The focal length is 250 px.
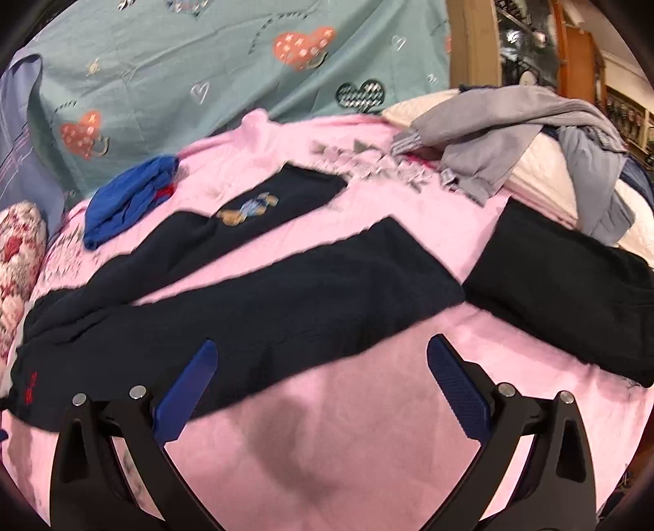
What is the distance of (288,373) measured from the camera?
17.1cm

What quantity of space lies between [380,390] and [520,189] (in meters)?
0.430

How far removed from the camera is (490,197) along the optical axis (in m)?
0.350

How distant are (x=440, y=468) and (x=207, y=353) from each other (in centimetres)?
15.3

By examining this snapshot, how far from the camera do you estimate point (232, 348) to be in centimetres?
18.8

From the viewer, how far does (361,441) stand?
0.432 feet

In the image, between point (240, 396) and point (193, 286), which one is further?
point (193, 286)

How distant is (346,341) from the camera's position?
0.186m

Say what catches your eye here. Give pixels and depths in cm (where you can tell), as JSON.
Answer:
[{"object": "crumpled blue garment", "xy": [127, 200], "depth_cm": 33.4}, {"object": "dark navy pants", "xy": [254, 302], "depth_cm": 21.7}, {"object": "black folded garment", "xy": [572, 302]}]

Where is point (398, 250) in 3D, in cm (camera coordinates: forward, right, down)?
(23.6, 7.1, -1.6)

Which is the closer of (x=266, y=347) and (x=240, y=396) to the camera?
(x=240, y=396)

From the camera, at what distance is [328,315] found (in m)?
0.202

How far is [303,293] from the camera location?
0.219 m

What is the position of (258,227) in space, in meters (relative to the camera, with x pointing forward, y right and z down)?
(0.300, -0.080, -0.048)

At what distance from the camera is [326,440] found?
13.5cm

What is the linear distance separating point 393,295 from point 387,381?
7.0 cm

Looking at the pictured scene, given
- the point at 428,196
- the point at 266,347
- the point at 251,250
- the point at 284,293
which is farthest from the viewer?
the point at 428,196

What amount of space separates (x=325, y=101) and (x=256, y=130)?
9.44 inches
